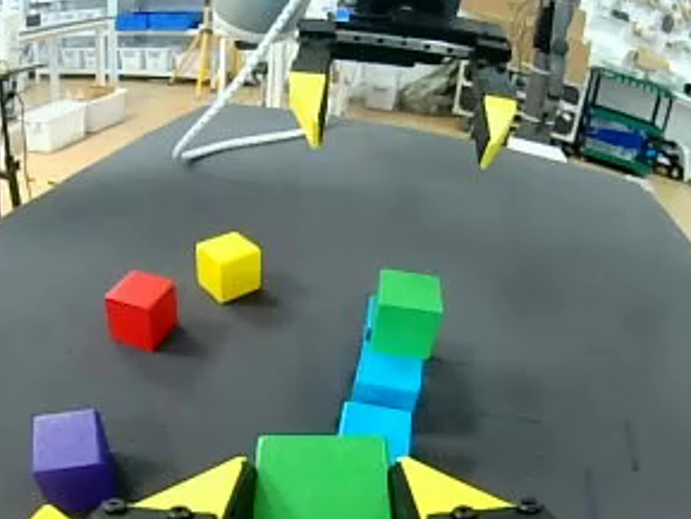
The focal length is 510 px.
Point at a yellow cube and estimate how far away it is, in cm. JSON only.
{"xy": [225, 257], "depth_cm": 30.1}
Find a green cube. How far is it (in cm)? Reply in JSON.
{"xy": [407, 304], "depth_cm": 22.7}
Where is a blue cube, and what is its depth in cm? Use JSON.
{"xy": [359, 419], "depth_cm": 20.5}
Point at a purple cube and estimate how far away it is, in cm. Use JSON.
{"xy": [72, 460], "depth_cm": 16.4}
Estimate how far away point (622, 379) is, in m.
0.28
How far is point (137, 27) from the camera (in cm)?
404.9
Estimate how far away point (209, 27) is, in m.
3.90
